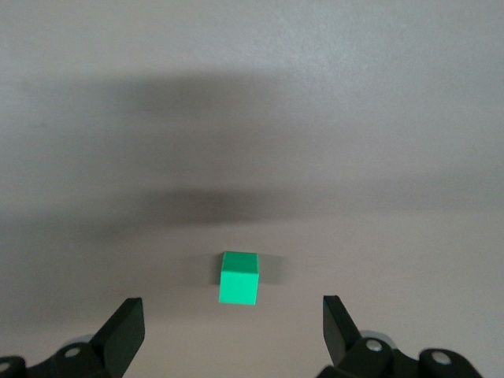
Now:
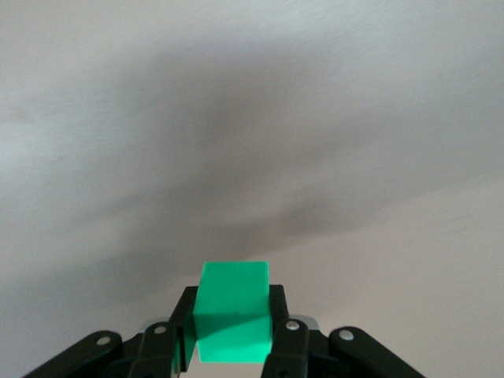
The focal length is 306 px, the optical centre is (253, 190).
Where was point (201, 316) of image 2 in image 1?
moved
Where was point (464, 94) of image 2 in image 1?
[331, 174]
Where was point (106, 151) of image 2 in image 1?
[82, 132]
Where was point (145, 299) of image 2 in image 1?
[69, 255]
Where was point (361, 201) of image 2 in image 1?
[254, 223]
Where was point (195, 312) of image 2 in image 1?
on the gripper
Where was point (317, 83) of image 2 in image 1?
[244, 136]
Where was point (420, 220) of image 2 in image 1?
[290, 248]
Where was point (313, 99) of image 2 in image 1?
[238, 145]
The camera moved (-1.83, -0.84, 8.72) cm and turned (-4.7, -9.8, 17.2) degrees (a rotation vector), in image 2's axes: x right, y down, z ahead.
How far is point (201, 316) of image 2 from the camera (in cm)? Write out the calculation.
Same point in image 1: it moved, so can't triangulate
Depth ≈ 13.7 cm
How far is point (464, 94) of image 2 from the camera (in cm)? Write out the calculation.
Same point in image 1: (331, 174)
Lens distortion: small
Corrected for the turn = (331, 174) rotated by (4.7, 9.8, -17.2) degrees = (377, 115)
Parallax in x = 377 − 464 = -87 px
Pixels from centre = 377 − 253 = 124 px
Depth = (focal length × move right − pixels from centre × move ahead) ÷ parallax = (306 × (-1.83) − 124 × 8.72) ÷ (-87) = (-559.98 − 1081.28) ÷ (-87) = -1641.26 ÷ (-87) = 18.9 cm
